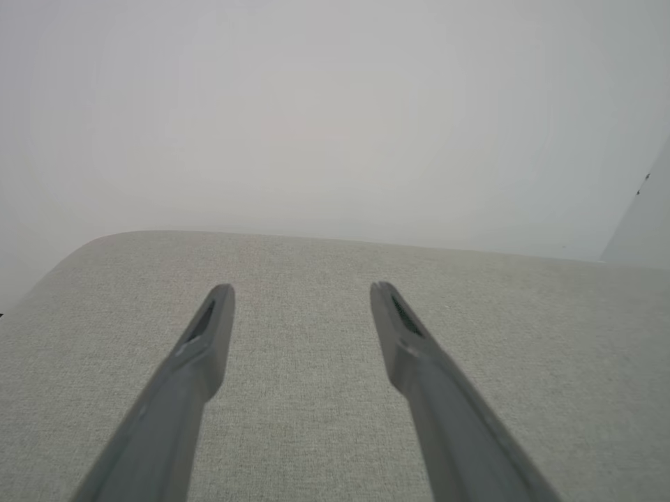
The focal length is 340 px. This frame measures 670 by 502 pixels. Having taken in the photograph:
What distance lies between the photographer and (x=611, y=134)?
2.261 ft

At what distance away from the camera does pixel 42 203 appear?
591 mm

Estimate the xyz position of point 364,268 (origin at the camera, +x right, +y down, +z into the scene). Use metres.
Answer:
(0.036, 0.021, 0.433)

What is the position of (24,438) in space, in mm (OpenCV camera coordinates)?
(-206, 125, 206)

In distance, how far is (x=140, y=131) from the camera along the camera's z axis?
551 mm

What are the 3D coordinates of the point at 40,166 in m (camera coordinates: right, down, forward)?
(-0.527, -0.151, 0.558)

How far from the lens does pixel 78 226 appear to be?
24.37 inches

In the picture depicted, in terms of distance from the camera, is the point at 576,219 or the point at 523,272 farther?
the point at 576,219

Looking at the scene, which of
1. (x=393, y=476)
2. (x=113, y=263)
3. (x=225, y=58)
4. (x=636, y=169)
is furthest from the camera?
(x=636, y=169)

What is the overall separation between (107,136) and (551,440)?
702 millimetres

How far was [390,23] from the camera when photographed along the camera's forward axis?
52.5 cm

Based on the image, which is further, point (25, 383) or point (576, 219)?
point (576, 219)

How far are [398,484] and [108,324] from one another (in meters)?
0.276

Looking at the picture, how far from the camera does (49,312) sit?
0.317 m

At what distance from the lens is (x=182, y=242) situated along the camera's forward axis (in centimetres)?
45.5

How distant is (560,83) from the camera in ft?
2.039

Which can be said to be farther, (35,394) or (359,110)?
(359,110)

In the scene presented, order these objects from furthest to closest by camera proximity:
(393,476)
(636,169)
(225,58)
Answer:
(636,169) → (225,58) → (393,476)

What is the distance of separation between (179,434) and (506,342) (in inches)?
13.26

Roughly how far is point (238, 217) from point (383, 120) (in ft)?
1.047

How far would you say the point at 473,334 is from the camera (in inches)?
13.52

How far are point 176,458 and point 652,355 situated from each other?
449 millimetres

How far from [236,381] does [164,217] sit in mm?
476
